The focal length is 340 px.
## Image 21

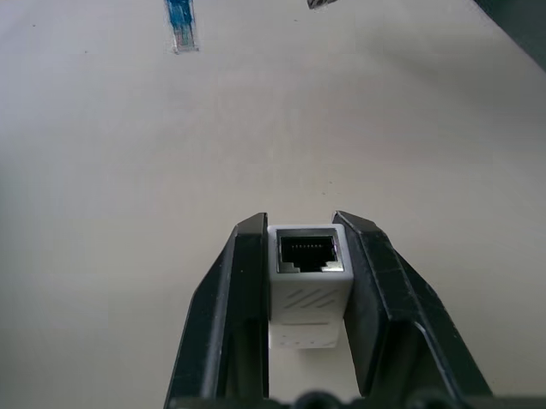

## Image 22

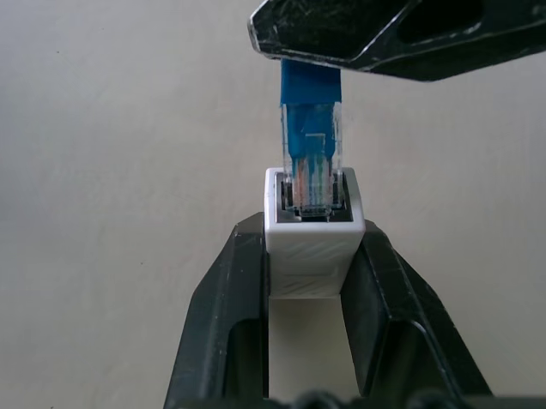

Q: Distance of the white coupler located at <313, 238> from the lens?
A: About 7.2 cm from the camera.
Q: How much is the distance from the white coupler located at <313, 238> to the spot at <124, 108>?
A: About 9.3 cm.
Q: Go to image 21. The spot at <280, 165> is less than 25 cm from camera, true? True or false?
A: True
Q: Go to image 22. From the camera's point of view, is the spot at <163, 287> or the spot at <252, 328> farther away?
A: My answer is the spot at <163, 287>.
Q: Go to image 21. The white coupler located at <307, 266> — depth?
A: Estimated at 8.1 cm.
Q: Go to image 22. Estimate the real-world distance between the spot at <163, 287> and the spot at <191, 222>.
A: About 2.2 cm.
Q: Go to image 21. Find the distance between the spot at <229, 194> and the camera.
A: Close to 14.6 cm.
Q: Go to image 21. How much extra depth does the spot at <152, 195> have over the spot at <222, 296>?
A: Something like 8.1 cm.
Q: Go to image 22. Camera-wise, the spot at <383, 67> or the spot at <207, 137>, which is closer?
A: Should be the spot at <383, 67>.
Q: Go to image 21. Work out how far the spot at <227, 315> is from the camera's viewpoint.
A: Approximately 6.1 cm.
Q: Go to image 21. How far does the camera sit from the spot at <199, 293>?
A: Looks like 6.6 cm.
